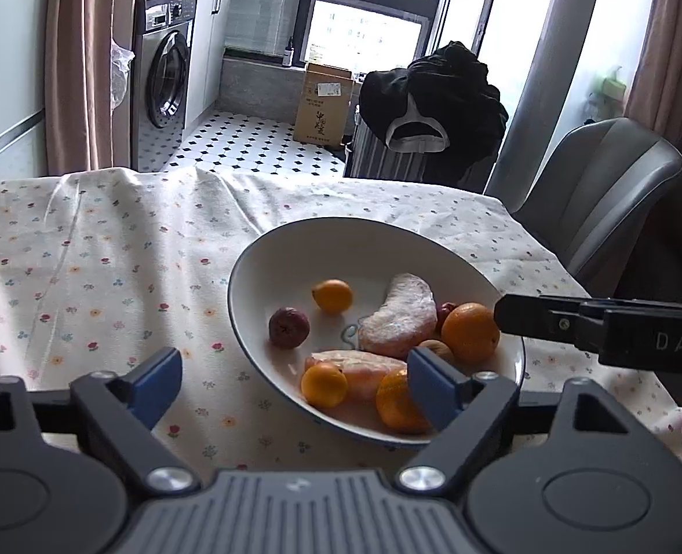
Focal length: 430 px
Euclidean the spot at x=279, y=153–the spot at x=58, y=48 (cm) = 154.8
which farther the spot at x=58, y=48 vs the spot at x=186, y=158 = spot at x=186, y=158
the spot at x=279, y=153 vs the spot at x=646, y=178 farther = spot at x=279, y=153
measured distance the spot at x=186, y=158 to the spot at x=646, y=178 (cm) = 196.7
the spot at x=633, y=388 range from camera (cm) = 33.1
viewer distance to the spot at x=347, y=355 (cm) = 26.7
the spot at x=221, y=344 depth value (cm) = 27.3
